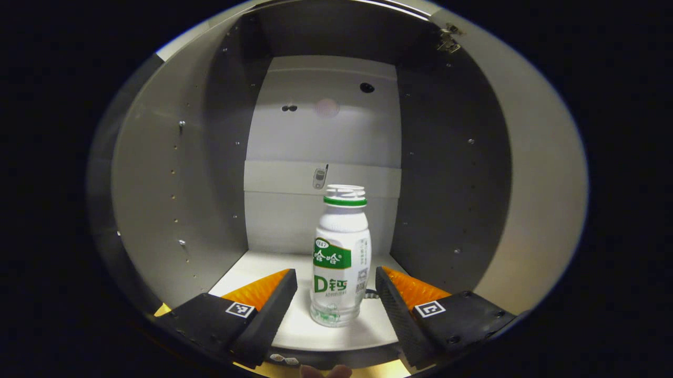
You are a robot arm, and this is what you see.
> the depth at pixel 222,111? Use inches.
9.0 inches
> Camera-to-white bottle at 338,257 range? Use inches.
5.8 inches
> Tell me how far into the scene pixel 412,240 sits, measured from the camera. Use inches.
12.9 inches
> Which of the two, pixel 451,157 or pixel 332,181, is further from the camera?
Pixel 332,181
> Find the depth of pixel 469,156. Use inches.
7.0 inches
> Are the camera and pixel 322,139 less than 7 inches apart? Return a boolean.
False
> how far pixel 237,261 from the white bottle at 338,257
Use inches.
12.7 inches
> Please estimate how far pixel 451,157 lies from pixel 412,240. Use inches.
8.4 inches
